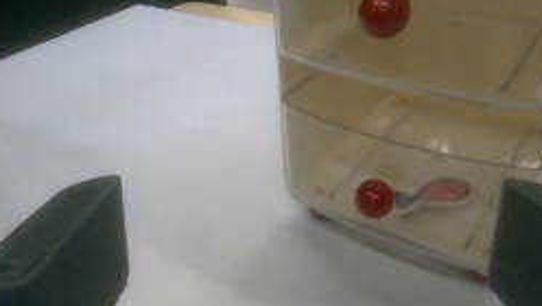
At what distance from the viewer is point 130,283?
248 millimetres

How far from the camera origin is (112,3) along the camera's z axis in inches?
33.87

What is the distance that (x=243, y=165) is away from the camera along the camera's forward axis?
0.329 metres

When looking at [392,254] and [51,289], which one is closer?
[51,289]

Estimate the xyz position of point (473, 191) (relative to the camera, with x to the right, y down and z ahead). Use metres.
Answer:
(0.084, 0.016, 0.199)

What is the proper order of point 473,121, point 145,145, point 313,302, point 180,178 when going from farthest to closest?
1. point 145,145
2. point 180,178
3. point 313,302
4. point 473,121

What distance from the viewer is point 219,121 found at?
1.251 ft

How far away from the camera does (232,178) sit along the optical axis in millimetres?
318

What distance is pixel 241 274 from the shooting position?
24.8 cm

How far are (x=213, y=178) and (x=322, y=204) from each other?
0.319 ft

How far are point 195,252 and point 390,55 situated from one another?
152 millimetres

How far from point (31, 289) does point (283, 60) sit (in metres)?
0.176

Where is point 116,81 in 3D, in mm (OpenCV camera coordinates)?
(-147, -67, 451)

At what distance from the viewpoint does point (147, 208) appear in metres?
0.296

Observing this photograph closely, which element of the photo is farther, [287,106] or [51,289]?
[287,106]

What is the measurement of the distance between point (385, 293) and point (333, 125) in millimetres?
87

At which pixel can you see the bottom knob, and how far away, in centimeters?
[372, 197], 20.1 centimeters

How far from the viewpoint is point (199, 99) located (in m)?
0.413
